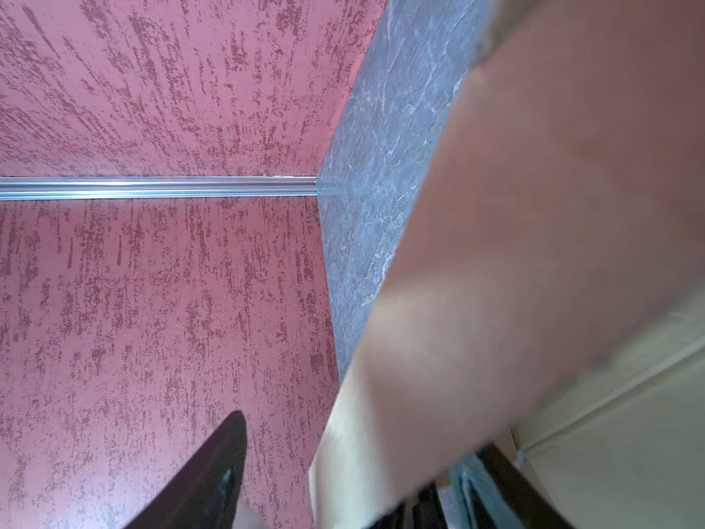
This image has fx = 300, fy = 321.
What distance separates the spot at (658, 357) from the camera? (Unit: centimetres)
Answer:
Approx. 13.7 centimetres
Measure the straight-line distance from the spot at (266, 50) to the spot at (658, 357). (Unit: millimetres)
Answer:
Approx. 482 millimetres
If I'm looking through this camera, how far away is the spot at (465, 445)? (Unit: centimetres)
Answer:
Approx. 6.2 centimetres
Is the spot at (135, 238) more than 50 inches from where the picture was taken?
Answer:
No
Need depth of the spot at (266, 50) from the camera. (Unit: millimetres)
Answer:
Approx. 399 millimetres
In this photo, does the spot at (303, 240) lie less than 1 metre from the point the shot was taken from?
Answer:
Yes
